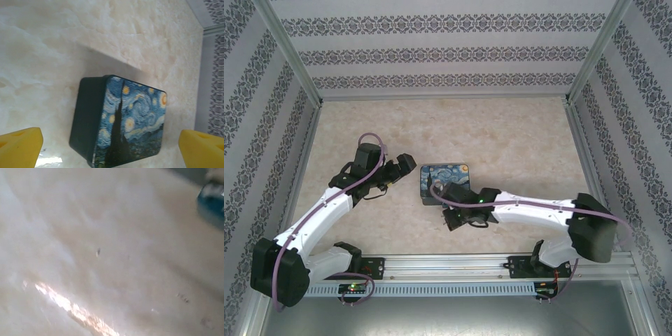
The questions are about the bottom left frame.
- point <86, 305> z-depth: 6 inches
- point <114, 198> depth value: 6 inches
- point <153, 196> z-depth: 6 inches
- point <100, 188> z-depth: 6 inches
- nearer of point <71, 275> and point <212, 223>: Point <212, 223>
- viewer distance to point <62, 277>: 6 inches
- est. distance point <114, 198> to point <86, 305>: 2 inches
